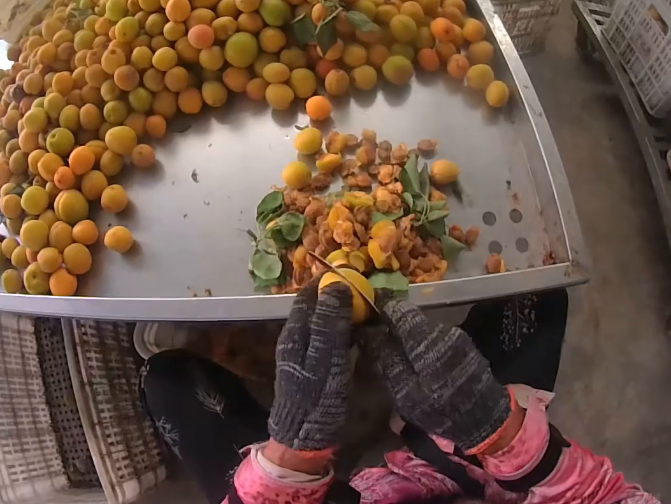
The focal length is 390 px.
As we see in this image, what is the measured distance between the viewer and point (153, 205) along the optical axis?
50.2 centimetres

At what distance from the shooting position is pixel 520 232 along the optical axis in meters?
0.472

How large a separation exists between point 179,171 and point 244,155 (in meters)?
0.098

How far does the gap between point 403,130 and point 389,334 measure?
35.8 centimetres

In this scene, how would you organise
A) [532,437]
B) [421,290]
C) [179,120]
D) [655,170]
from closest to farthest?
[532,437], [421,290], [179,120], [655,170]

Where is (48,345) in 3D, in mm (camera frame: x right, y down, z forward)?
(-730, 267, 798)

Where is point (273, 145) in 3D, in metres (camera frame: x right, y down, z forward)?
(-0.085, -0.146, 0.518)

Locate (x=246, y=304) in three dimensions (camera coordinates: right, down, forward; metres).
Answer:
(-0.092, 0.055, 0.398)

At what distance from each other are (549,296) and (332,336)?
1.158 ft

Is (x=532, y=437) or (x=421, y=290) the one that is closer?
(x=532, y=437)

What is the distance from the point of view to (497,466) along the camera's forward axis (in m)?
0.254

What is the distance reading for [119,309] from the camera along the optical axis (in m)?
0.407

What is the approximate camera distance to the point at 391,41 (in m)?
0.518

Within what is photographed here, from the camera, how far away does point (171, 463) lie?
76.4cm

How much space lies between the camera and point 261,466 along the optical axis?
0.261m

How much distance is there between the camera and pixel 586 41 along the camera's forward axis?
0.874 m

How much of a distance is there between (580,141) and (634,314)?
487 millimetres

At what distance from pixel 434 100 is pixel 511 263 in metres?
0.275

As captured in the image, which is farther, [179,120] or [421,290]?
[179,120]

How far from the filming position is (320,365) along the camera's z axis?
0.252 metres

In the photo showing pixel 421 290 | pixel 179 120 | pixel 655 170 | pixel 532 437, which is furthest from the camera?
pixel 655 170

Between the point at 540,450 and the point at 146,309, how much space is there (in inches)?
16.43
